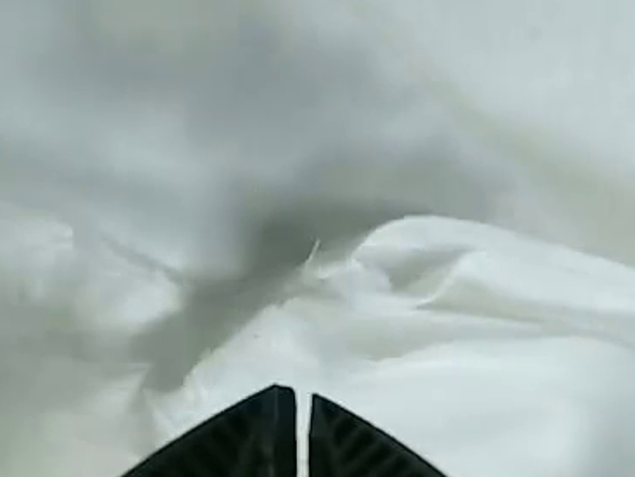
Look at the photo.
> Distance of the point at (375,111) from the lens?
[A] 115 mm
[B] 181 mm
[B] 181 mm
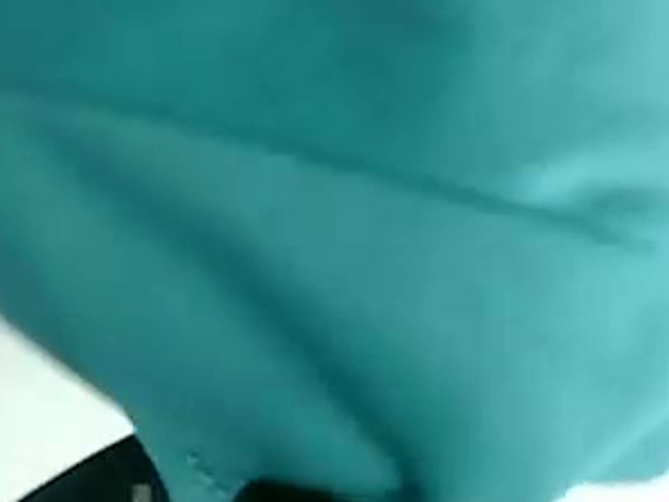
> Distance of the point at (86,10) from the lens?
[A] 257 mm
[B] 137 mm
[B] 137 mm
